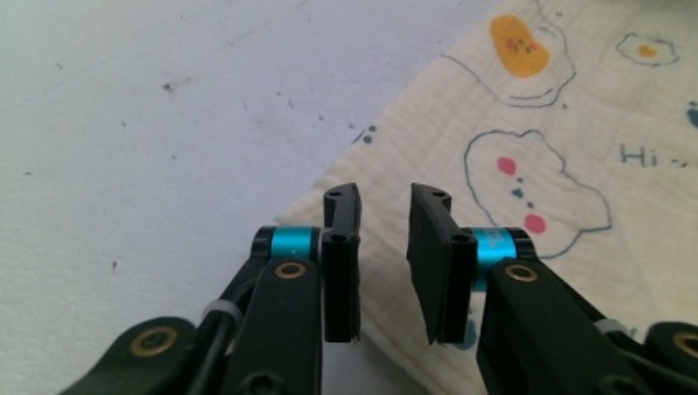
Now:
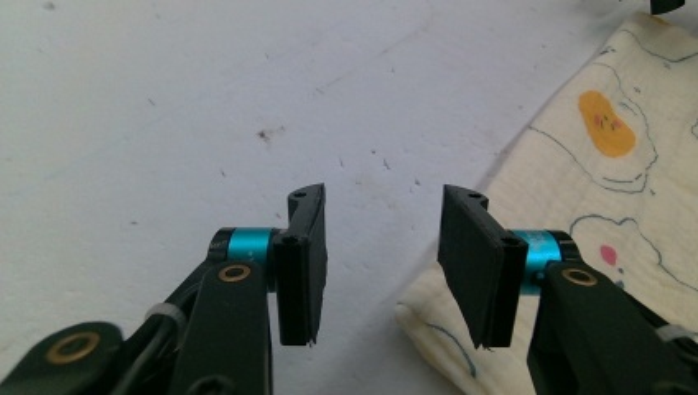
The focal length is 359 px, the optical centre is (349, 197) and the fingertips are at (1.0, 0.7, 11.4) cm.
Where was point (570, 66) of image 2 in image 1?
out of view
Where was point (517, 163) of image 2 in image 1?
[415, 86]
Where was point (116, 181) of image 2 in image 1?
[14, 138]
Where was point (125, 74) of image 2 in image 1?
[35, 43]
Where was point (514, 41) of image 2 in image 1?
out of view
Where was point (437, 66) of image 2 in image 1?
[354, 12]
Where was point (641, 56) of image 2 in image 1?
out of view
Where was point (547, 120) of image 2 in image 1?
[455, 46]
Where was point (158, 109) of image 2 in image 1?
[66, 72]
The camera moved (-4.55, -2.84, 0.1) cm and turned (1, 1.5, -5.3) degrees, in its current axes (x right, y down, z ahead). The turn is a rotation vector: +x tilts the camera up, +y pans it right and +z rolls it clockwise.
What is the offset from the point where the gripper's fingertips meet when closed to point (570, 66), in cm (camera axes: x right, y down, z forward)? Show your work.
Match in image 1: out of view, so can't triangulate
Estimated depth ≈ 22.6 cm
Right of the camera ≈ 14.1 cm
Down from the camera ≈ -8.4 cm
Offset = (right, down, depth) − fingertips = (14.1, -8.4, 22.6) − (1.0, 0.7, 11.4) = (13.1, -9.1, 11.2) cm
Would closing now pinch that exact spot? no
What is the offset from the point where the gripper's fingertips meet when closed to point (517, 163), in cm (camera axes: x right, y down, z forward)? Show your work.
Match in image 1: (415, 86)
Lens distortion: small
Corrected for the turn = (415, 86) rotated by (-1, -1.5, 5.3) degrees = (415, 99)
Shift in x = 415 − 517 = -102 px
Pixels from centre = 415 − 349 = 66 px
Depth = (focal length × move right − pixels from centre × move ahead) ÷ shift = (359 × (-4.55) − 66 × 0.1) ÷ (-102) = (-1633.45 − 6.6) ÷ (-102) = -1640.05 ÷ (-102) = 16.1 cm
Right of the camera = (x − centre x) × depth ÷ focal length = (517 − 349) × 16.1 ÷ 359 = 7.5 cm
Down from the camera = (y − centre y) × depth ÷ focal length = (163 − 197) × 16.1 ÷ 359 = -1.5 cm
Offset = (right, down, depth) − fingertips = (7.5, -1.5, 16.1) − (1.0, 0.7, 11.4) = (6.5, -2.2, 4.7) cm
Would closing now pinch that exact spot? no
